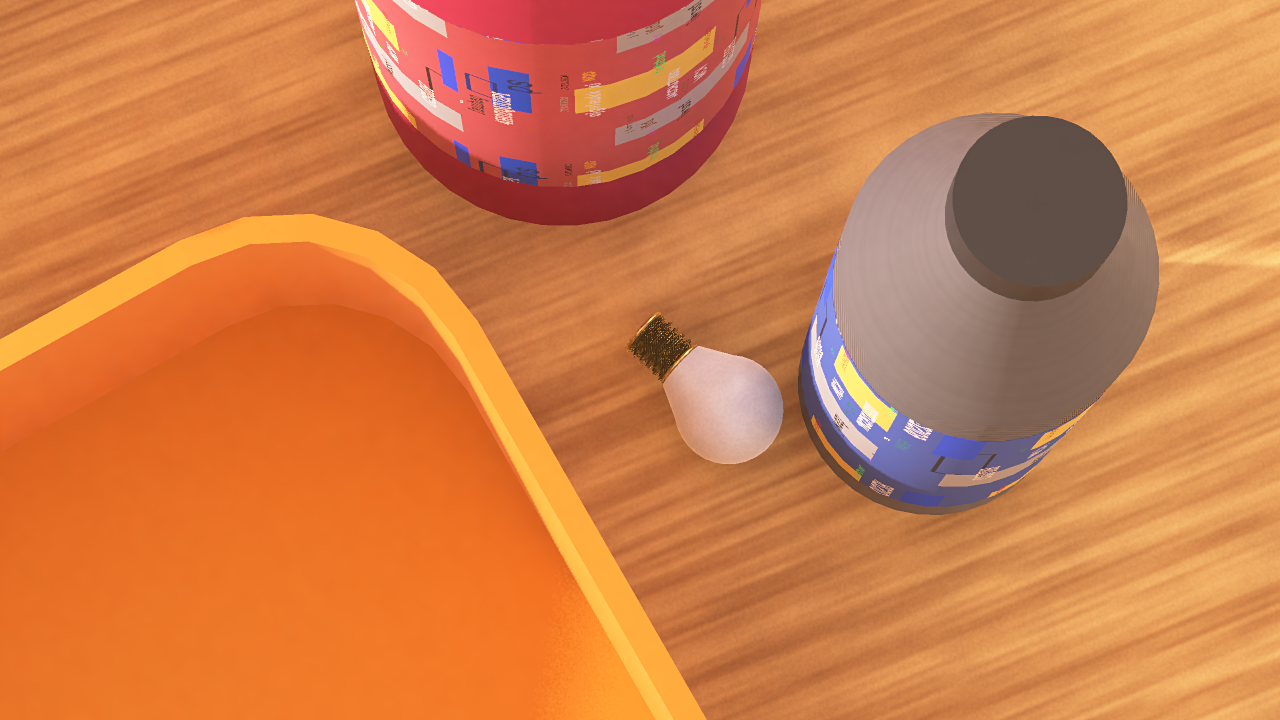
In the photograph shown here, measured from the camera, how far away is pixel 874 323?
0.60 metres

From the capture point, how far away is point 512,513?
733 mm

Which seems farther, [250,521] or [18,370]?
[250,521]

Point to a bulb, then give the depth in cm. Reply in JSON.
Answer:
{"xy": [711, 394], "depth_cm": 71.7}

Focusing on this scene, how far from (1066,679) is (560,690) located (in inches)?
4.47

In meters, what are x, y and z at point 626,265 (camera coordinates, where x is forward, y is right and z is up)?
(0.746, -0.003, 0.022)

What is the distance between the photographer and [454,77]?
635mm

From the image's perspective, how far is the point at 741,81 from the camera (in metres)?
0.72

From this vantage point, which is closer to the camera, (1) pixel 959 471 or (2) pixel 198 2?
(1) pixel 959 471

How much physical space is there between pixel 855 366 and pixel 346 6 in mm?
188

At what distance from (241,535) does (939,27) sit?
0.20 m

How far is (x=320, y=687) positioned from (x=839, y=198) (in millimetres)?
163

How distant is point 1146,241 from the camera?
0.61 metres

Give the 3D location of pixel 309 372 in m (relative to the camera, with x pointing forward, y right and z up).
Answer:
(0.738, -0.075, -0.003)

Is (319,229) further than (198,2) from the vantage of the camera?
No

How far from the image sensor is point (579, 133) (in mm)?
662

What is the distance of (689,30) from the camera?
616 mm

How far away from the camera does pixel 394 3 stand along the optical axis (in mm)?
609
